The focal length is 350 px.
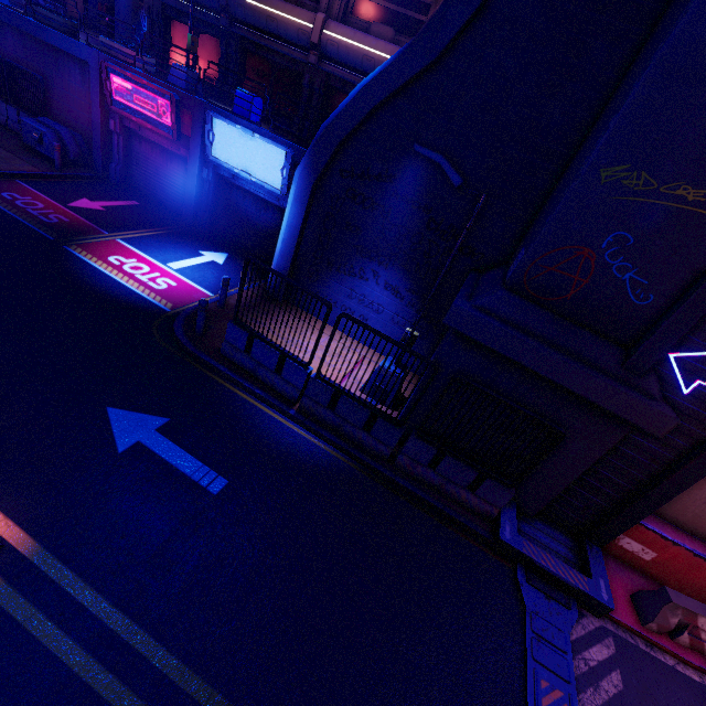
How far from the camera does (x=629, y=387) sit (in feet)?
21.4

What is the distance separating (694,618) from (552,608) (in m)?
2.93

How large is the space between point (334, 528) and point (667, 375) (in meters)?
6.90

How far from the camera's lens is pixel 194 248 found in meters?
14.1

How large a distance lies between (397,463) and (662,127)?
765cm

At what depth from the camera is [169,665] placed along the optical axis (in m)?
4.55

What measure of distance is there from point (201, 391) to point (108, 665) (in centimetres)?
502

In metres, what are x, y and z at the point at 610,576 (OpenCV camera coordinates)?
(5.91, 5.13, 8.10)

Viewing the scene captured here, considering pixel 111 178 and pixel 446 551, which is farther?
pixel 111 178

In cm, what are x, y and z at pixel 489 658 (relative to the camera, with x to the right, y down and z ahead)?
(230, 514, 595)

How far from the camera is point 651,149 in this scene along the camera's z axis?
552 cm

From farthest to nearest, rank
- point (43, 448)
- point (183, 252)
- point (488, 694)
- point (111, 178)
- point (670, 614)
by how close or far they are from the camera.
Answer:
point (111, 178), point (183, 252), point (670, 614), point (43, 448), point (488, 694)

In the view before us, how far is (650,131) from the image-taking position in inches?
215

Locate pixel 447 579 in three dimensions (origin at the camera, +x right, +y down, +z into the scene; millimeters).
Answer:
(1816, 4365, 6797)

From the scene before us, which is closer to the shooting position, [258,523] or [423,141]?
[258,523]

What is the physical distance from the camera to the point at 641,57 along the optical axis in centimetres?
621

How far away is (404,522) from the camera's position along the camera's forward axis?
7.48 meters

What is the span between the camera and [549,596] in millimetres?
7109

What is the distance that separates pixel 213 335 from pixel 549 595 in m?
9.91

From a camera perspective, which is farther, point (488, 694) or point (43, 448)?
point (43, 448)

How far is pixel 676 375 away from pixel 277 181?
12.7m

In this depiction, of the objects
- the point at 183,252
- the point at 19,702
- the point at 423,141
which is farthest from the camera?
the point at 183,252

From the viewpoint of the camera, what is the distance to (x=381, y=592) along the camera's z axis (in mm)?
6176
